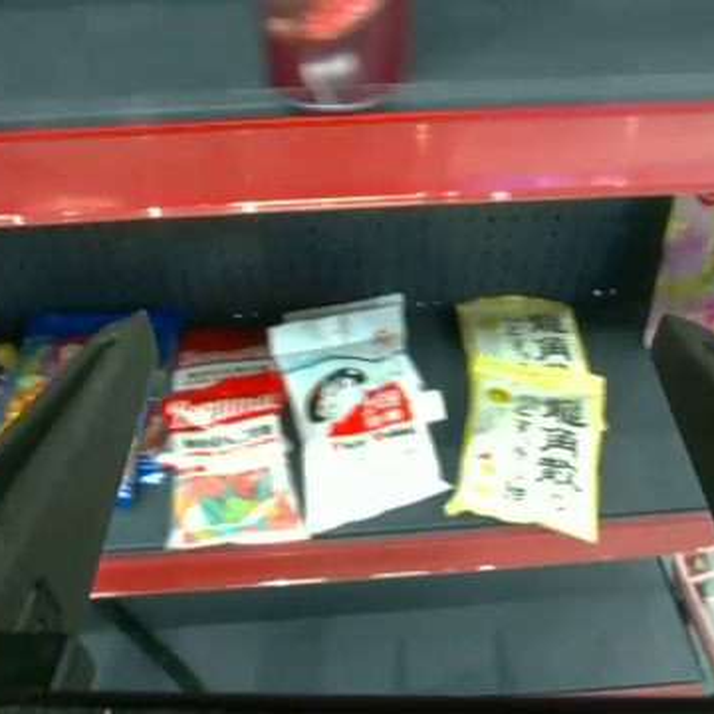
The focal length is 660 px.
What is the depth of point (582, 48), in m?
0.317
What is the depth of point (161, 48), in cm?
33.3
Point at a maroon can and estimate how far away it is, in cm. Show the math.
Location: (338, 48)
Endpoints: (266, 55), (405, 55)
Size in the image = 405 - 266 = 139 px
Actual size ≈ 6.0 cm
Depth = focal length · actual size / size in the image = 660 · 6.0 / 139 = 28.5 cm
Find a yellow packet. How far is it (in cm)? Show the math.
Location: (536, 407)
Endpoints: (465, 435), (598, 459)
Size in the image = √((598 - 465)² + (459 - 435)²) = 135 px
Actual size ≈ 12.7 cm
Depth = focal length · actual size / size in the image = 660 · 12.7 / 135 = 62.1 cm
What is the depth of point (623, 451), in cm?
66.2
